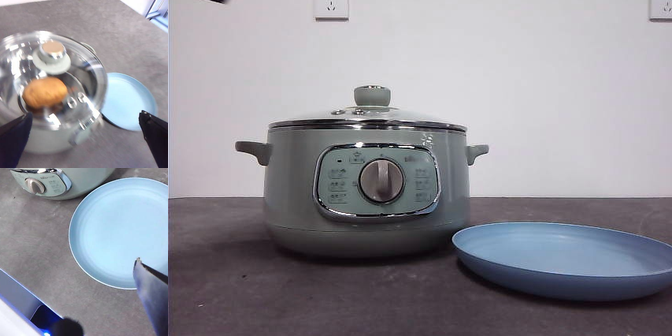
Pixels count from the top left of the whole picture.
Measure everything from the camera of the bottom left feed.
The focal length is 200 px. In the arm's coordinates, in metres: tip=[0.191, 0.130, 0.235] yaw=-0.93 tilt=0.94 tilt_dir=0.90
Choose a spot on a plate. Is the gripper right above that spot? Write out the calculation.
Plate: at (132, 231)
Where the gripper would land: (109, 312)
Gap right in the picture ~ 0.054 m
Gap up in the picture ~ 0.126 m
Picture right, in the arm's axes = (cos(yaw), sin(yaw)) = (cos(-0.93), sin(-0.93)) = (0.598, -0.802)
Picture up, in the arm's axes = (-sin(yaw), cos(yaw)) = (0.802, 0.598)
Move = gap right * picture right + gap up * picture up = 0.054 * (0.598, -0.802) + 0.126 * (0.802, 0.598) = (0.133, 0.032) m
New position = tip + move = (0.191, 0.130) + (0.133, 0.032) = (0.324, 0.162) m
Length of the move = sqrt(0.133**2 + 0.032**2) = 0.137 m
Lined up (within 0.02 m)? 0.137 >= 0.02, so no
